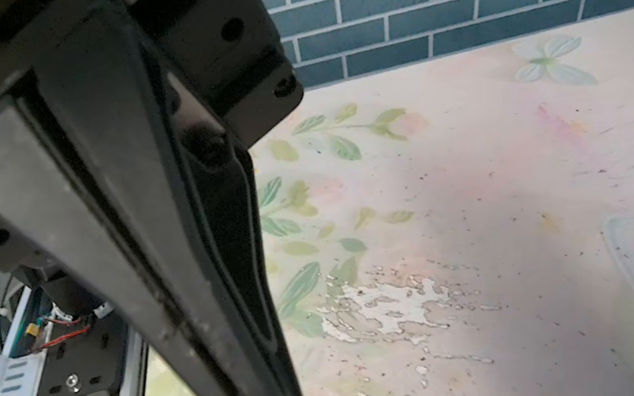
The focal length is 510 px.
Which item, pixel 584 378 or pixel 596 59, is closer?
pixel 584 378

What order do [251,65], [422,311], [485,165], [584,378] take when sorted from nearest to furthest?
1. [251,65]
2. [584,378]
3. [422,311]
4. [485,165]

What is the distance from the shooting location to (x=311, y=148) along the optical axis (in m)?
0.600

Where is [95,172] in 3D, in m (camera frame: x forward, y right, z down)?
(0.088, -0.039, -0.004)

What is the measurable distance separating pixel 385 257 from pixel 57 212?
1.341 feet

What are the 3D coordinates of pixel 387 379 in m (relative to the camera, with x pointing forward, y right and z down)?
(0.400, 0.053, 0.130)

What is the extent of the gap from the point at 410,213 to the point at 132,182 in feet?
1.443

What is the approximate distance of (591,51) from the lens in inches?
25.36

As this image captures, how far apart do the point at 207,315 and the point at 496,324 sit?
14.72 inches

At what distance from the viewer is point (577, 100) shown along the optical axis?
1.926ft

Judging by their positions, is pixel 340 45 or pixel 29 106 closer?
pixel 29 106

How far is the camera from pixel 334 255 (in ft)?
1.600

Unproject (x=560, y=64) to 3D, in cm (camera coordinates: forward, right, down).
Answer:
(63.5, 29.3, -15.1)

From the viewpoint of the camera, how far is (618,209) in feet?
1.568

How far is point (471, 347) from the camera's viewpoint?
407mm

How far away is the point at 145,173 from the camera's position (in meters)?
0.087

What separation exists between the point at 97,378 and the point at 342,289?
8.69 inches

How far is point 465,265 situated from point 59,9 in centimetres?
41.6

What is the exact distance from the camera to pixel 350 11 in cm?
68.6

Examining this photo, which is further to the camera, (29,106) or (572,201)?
(572,201)

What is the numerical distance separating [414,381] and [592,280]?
0.168m

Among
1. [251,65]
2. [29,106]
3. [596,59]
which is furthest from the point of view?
[596,59]

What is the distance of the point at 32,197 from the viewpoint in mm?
88
